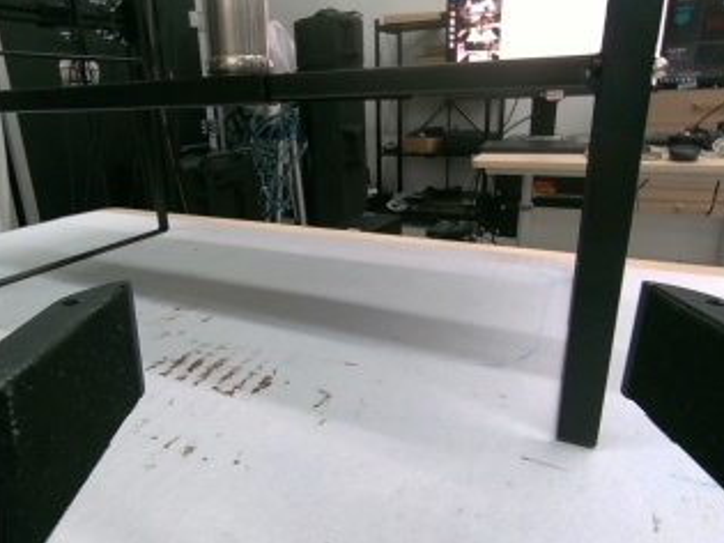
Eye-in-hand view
The depth of pixel (42, 242) is 51.9 centimeters.
Pixel (290, 337) appears at a camera distance of 30.0 centimeters.
Of pixel (697, 516) and pixel (304, 222), the more remote from the camera is pixel (304, 222).
Of pixel (198, 134) and pixel (302, 463), the one in front from the camera's view is pixel (302, 463).
